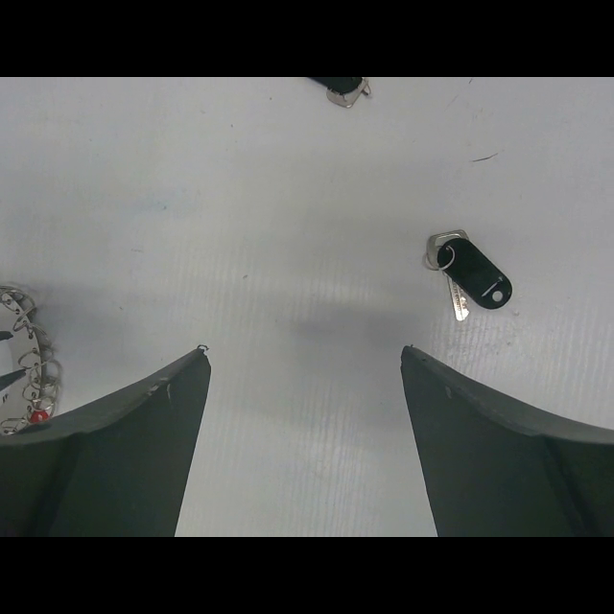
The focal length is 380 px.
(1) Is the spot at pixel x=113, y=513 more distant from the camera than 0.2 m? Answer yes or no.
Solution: no
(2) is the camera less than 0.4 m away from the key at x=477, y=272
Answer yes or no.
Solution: yes
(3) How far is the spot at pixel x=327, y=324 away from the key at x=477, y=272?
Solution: The segment joining the spot at pixel x=327, y=324 and the key at x=477, y=272 has a length of 0.093 m.
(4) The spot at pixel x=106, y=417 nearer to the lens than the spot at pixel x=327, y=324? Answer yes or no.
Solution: yes
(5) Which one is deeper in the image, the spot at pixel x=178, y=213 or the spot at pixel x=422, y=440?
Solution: Depth comparison of the spot at pixel x=422, y=440 and the spot at pixel x=178, y=213: the farther is the spot at pixel x=178, y=213.
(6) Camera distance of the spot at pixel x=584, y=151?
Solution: The distance between the lens and the spot at pixel x=584, y=151 is 0.204 m.
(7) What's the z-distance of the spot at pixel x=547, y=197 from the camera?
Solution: The spot at pixel x=547, y=197 is at a depth of 0.208 m.
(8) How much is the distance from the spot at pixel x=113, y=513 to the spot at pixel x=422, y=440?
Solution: Between the spot at pixel x=113, y=513 and the spot at pixel x=422, y=440, the distance is 0.092 m.
